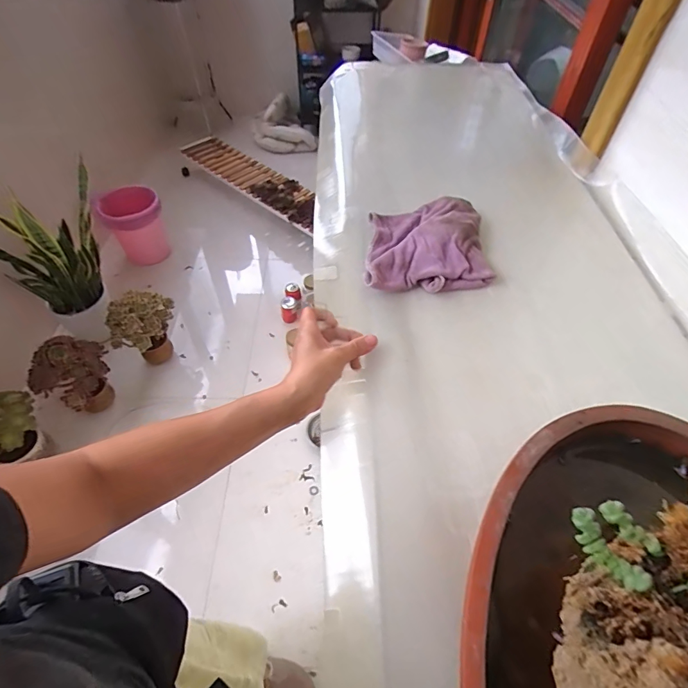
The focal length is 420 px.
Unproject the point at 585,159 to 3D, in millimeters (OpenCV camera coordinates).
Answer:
(423, -323, 740)

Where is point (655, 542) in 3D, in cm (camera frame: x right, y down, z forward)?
(15.8, 10.1, 21.4)

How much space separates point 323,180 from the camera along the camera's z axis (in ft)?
2.56

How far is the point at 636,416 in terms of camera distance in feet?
1.20

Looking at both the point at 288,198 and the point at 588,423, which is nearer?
the point at 588,423

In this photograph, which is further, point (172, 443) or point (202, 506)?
point (202, 506)

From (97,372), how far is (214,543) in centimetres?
62.3

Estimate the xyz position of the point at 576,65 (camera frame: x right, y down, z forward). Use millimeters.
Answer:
(534, -642, 973)

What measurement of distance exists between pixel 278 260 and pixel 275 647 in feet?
5.17

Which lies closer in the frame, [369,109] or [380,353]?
[380,353]

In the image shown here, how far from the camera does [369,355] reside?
0.49 metres

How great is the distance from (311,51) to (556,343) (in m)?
2.62

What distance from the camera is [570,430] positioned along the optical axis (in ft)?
1.17

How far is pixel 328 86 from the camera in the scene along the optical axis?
1.08m

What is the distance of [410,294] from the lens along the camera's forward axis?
56.3cm

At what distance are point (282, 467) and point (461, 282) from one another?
1000 mm

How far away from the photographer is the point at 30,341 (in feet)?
4.95

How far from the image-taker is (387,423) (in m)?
0.45

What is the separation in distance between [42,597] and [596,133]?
3.202ft

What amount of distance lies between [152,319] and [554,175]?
1.23m

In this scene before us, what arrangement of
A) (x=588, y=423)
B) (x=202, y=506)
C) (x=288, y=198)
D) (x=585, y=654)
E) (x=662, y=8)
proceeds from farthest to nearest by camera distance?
(x=288, y=198) > (x=202, y=506) > (x=662, y=8) > (x=588, y=423) > (x=585, y=654)

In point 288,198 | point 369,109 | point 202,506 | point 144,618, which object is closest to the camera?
point 144,618

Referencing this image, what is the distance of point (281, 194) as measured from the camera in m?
2.08
